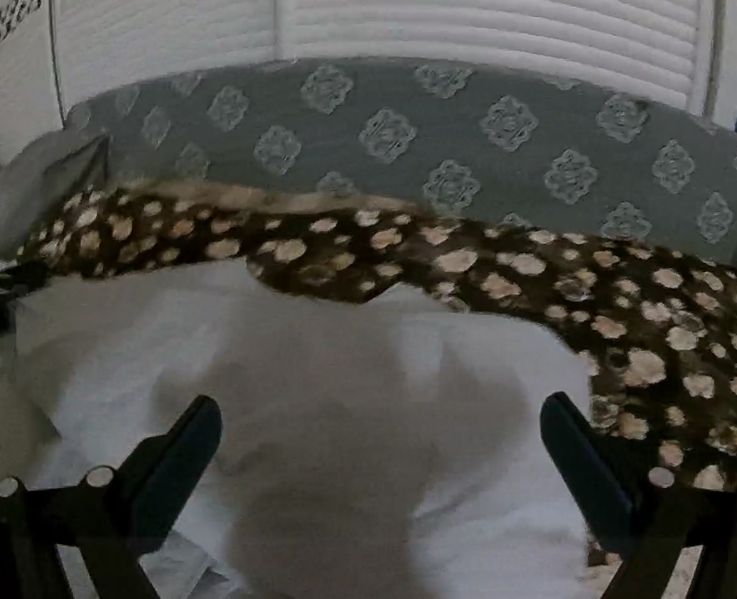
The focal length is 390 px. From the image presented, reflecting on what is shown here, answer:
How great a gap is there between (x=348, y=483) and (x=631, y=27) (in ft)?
2.932

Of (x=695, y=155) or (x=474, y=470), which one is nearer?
(x=474, y=470)

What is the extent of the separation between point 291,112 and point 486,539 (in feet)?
1.929

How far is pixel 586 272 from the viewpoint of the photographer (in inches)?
16.41

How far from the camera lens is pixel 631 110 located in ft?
1.353

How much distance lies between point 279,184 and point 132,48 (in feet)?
2.384

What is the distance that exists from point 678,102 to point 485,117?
1.788ft

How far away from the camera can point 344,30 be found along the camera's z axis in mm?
657

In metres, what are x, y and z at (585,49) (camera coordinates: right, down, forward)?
(0.434, -0.496, 0.561)

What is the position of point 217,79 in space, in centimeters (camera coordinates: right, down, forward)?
(-26.1, -37.2, 54.4)

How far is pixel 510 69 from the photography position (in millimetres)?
462

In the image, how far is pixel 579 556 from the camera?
0.461 feet

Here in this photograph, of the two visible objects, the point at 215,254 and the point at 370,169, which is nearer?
the point at 215,254

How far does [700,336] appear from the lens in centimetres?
31.9

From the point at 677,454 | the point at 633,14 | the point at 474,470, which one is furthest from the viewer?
the point at 633,14

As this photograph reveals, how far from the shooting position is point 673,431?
24.3 centimetres

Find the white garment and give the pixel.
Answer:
(314, 434)

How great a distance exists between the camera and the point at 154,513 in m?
0.067
